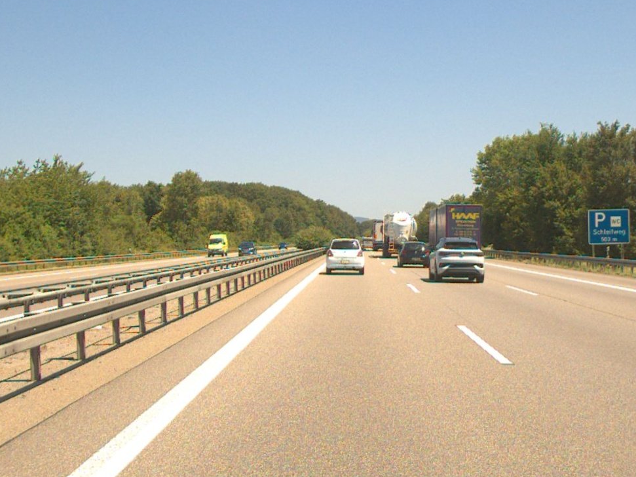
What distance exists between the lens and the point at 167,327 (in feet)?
61.4

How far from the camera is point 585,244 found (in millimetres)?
73984

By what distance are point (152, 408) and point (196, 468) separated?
2544mm

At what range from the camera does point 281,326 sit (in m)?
18.7

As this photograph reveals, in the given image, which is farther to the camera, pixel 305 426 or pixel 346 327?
pixel 346 327

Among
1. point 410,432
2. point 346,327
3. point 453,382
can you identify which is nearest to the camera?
point 410,432

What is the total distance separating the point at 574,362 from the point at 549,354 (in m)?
0.93

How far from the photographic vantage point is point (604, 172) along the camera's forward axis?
71.2 meters

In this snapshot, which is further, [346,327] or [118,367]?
[346,327]

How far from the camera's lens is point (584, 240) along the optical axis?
243ft

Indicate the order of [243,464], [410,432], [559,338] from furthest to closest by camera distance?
1. [559,338]
2. [410,432]
3. [243,464]

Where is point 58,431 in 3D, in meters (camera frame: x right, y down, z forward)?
(-2.05, 1.46, 8.53)

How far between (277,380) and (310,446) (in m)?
3.67

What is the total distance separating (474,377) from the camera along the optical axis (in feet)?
38.7

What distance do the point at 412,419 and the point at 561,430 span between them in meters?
1.25

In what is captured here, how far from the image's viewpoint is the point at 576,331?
1815 centimetres

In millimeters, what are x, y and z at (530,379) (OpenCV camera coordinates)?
(2360, 1490, 11661)

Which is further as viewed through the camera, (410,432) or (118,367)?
(118,367)

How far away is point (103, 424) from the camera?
8817 mm

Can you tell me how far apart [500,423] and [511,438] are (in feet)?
2.09

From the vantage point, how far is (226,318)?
66.2 ft

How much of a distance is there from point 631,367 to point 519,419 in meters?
4.41

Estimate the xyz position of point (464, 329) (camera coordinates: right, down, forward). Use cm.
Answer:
(254, 150, 1819)
